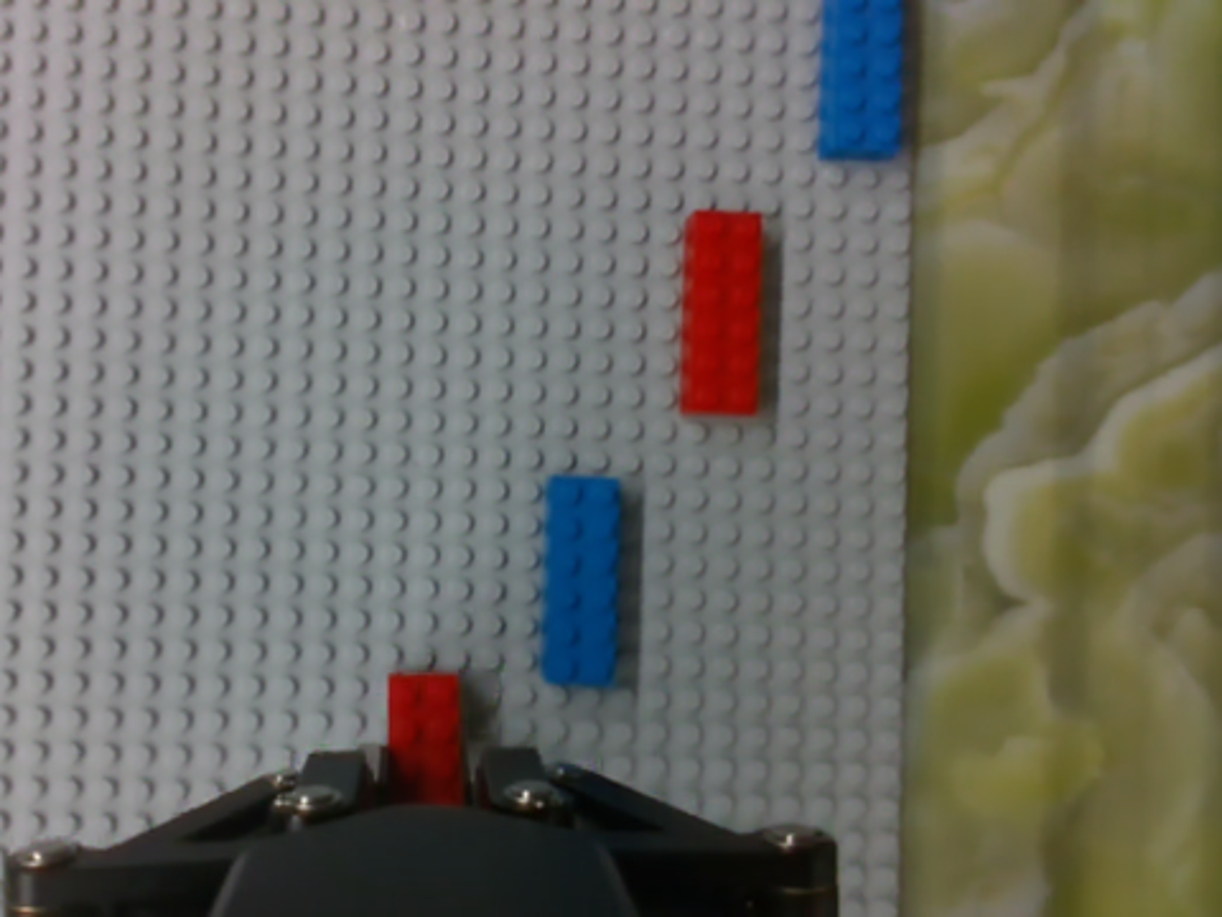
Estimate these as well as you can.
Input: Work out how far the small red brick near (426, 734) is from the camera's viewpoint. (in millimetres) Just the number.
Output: 246
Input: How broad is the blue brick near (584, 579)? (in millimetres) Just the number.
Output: 17
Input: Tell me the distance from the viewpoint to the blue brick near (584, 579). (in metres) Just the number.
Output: 0.261
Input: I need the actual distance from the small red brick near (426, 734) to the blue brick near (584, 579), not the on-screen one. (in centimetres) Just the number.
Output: 5.0
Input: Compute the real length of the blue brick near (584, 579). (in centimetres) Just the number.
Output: 4.7
